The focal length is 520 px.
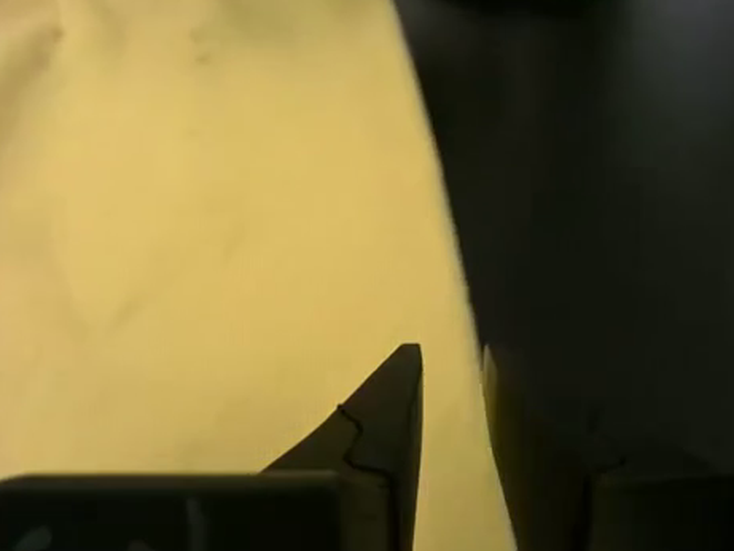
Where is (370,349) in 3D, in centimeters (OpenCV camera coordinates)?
(0.1, 2.5, 17.1)

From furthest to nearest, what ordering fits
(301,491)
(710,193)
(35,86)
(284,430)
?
1. (35,86)
2. (710,193)
3. (284,430)
4. (301,491)

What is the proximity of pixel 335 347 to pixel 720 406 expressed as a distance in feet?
0.407

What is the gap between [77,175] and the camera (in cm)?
21.0

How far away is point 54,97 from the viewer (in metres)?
0.228

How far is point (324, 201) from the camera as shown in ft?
0.660

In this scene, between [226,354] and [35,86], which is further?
[35,86]

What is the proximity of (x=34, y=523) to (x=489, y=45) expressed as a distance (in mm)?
260

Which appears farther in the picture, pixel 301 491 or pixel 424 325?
pixel 424 325

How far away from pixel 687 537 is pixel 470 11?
0.273 m

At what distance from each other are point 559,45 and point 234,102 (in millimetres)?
155

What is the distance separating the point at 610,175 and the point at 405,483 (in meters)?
0.174

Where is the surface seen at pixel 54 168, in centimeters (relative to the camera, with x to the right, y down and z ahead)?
(-12.2, -4.2, 21.2)

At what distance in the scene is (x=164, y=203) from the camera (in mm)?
203

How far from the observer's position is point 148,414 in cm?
16.6

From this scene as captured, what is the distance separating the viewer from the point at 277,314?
17.9 centimetres

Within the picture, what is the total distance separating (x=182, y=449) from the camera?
0.524 feet

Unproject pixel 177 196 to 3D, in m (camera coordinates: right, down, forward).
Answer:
(-0.072, -0.030, 0.204)

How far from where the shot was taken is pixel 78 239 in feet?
0.647

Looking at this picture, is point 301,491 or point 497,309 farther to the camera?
point 497,309

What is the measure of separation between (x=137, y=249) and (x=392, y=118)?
4.48 inches

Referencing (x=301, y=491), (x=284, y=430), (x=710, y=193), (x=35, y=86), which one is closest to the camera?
(x=301, y=491)

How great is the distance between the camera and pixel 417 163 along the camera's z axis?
8.22 inches
